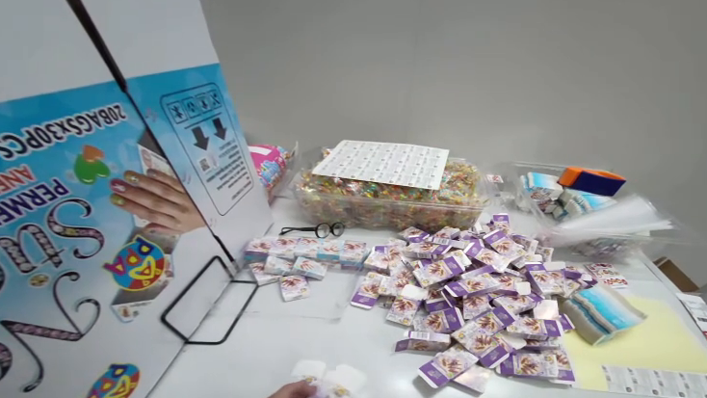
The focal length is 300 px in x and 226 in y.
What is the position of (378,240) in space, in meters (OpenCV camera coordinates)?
(0.052, 0.118, 0.660)

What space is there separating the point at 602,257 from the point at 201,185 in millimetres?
796

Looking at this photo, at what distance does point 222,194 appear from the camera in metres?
0.550

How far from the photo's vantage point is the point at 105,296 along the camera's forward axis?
338 millimetres

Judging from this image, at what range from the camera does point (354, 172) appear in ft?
2.279

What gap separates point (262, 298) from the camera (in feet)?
1.716

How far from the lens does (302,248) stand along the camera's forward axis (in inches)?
22.83

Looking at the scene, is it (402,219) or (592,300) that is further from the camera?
(402,219)

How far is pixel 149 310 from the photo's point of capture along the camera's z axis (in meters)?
0.386

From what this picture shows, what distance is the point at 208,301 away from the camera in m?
0.495

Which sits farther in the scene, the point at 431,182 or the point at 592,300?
the point at 431,182

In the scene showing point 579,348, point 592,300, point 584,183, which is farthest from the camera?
point 584,183

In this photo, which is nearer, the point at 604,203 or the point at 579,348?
the point at 579,348

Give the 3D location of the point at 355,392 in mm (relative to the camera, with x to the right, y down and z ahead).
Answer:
(-4, 283, 295)

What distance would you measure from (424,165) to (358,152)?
164 millimetres

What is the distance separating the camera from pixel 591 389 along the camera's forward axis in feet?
1.006

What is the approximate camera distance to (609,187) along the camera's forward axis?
26.47 inches

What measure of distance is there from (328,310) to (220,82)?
0.473 metres

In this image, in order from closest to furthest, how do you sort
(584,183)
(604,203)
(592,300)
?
(592,300) < (604,203) < (584,183)

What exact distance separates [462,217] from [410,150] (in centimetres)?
25.4

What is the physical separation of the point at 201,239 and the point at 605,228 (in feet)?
2.370

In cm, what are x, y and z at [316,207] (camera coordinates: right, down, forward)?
(-7.3, 2.6, 68.6)

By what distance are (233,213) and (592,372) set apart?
669 mm
